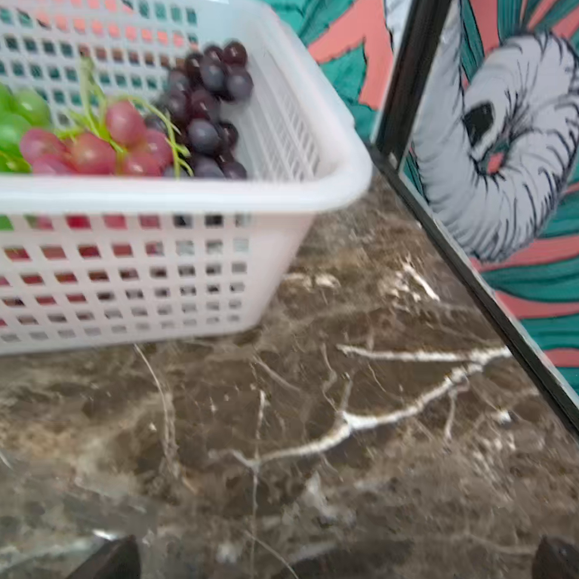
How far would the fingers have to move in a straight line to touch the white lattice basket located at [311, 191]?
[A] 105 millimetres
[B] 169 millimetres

A

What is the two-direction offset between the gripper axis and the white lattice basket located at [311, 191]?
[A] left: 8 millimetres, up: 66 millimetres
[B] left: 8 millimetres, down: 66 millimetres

A

